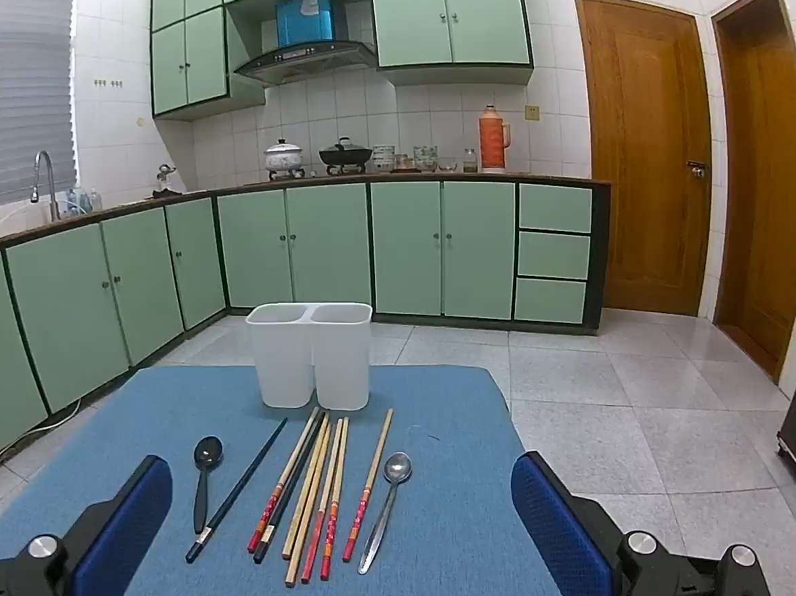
If only the right half of the picture were kept, would the dark chopstick at (x=226, y=504) be cropped out?
Answer:
yes
If the arm must grab whichever item is horizontally nearer the left edge of the image, which does it take, the dark chopstick at (x=226, y=504) or the red-ended chopstick at (x=378, y=451)?
Answer:
the dark chopstick
